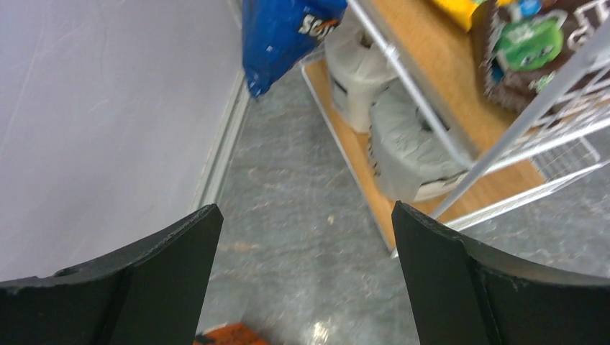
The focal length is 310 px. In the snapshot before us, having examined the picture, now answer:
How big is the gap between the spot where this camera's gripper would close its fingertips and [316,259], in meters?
0.229

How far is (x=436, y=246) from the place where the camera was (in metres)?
0.100

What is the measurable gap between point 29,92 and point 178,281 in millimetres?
235

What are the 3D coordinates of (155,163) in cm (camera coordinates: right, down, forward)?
(-18.6, -1.2, 37.1)

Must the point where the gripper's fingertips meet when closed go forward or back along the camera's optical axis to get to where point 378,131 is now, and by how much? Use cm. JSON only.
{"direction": "forward", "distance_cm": 13.1}

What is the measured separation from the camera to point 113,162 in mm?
315

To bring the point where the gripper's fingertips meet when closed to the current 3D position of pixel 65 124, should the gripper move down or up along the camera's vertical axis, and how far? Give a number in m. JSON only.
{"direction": "up", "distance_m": 0.060}

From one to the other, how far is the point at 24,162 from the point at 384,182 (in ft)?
1.039

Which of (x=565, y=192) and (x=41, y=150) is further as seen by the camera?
(x=565, y=192)

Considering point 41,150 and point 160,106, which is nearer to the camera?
point 41,150

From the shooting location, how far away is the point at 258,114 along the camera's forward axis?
1.494 ft

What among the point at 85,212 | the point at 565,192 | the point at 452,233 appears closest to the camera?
the point at 452,233

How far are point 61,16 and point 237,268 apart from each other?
0.963ft

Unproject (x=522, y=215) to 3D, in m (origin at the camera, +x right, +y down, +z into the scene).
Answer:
(0.240, 0.048, 0.347)

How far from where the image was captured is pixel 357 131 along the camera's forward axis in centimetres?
40.5

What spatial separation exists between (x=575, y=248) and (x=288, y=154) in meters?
0.342

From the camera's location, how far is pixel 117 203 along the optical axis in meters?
0.328

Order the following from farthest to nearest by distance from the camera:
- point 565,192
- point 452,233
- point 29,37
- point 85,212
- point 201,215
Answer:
point 565,192, point 85,212, point 29,37, point 201,215, point 452,233

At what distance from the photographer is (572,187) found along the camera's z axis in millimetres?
351

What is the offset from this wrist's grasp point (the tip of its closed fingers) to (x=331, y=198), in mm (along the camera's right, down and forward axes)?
(29, 13, 240)

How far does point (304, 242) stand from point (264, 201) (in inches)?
2.97

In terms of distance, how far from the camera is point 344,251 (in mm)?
362

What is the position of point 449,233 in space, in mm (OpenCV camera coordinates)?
(46, 20, 103)

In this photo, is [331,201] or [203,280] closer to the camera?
[203,280]

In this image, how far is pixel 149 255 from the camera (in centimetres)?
8.6

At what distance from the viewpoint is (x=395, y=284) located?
13.38 inches

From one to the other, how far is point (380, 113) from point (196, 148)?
0.275m
